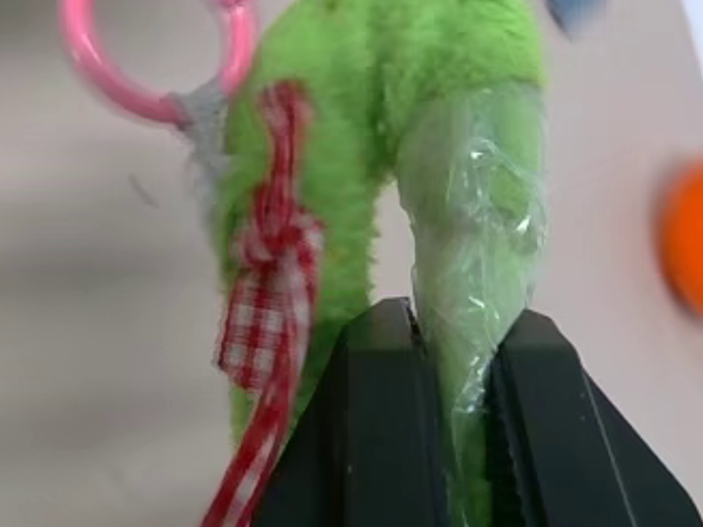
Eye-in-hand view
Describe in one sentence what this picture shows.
A black two-jawed gripper is over a fuzzy lime green plush item with a pink ring, a knotted red and white checked ribbon and clear wrap around one part, on a pale surface with a blurry orange object at the right edge.
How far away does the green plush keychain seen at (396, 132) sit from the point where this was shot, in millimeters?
Approximately 95mm.
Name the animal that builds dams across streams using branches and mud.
The beaver
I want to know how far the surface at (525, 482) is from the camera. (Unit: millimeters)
Approximately 66mm.
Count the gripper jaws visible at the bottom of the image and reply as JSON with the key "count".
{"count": 2}
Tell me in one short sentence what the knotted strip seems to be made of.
It seems to be made of woven fabric.
